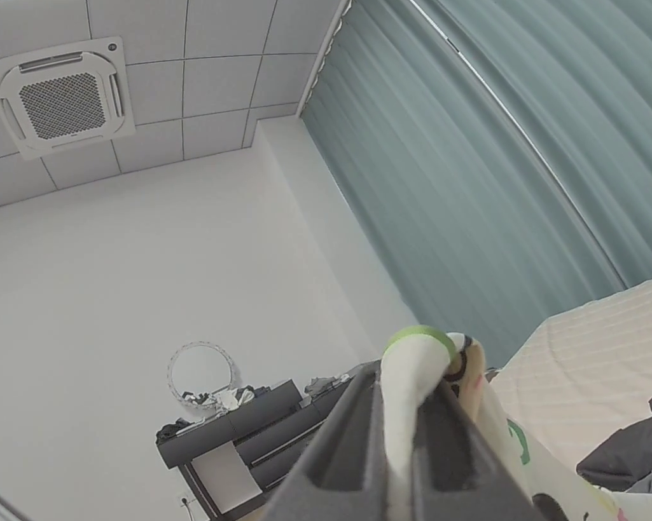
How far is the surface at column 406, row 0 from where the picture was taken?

158.4 centimetres

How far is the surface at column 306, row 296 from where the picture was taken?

295.2 centimetres

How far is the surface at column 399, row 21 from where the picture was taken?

169.5 centimetres

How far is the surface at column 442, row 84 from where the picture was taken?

163.1 centimetres

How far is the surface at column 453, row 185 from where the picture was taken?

187.0 centimetres

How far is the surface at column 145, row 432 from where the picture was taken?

220.4 centimetres

